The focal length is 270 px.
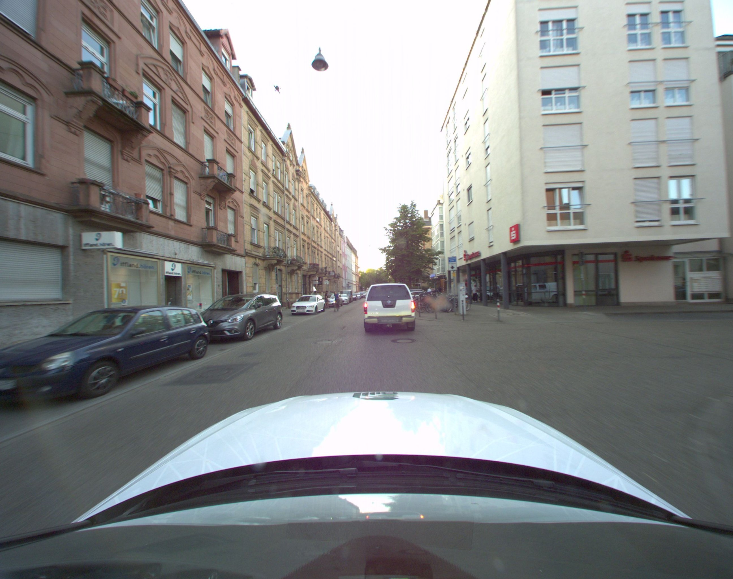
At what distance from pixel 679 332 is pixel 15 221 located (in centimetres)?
1849

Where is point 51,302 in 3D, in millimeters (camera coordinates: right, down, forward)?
(-9027, 421, 7742)

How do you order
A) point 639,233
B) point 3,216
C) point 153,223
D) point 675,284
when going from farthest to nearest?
point 675,284 > point 639,233 > point 153,223 > point 3,216

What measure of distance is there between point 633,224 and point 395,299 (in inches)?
490

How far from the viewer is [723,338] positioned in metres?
6.90

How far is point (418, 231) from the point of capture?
1378 inches

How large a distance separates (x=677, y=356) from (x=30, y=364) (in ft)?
37.3

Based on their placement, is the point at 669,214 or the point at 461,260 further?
the point at 461,260

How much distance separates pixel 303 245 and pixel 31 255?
27.3 meters

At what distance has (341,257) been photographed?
67.5m

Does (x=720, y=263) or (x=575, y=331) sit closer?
(x=575, y=331)

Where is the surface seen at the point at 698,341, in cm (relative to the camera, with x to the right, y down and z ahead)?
(790, 129, 662)

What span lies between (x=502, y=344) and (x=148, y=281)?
44.8 feet

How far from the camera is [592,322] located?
11164 mm

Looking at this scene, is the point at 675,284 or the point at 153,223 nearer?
the point at 153,223

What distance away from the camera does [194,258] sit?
13791 millimetres

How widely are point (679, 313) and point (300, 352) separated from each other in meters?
17.0

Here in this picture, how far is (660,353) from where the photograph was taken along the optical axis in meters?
5.80

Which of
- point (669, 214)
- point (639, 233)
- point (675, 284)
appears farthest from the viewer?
point (675, 284)

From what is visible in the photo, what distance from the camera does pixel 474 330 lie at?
9.86 metres

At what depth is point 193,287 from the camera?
48.8 ft

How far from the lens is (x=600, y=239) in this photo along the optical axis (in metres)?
12.8

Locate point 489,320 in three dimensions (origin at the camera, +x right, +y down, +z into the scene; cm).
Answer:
(526, 146, 1230)
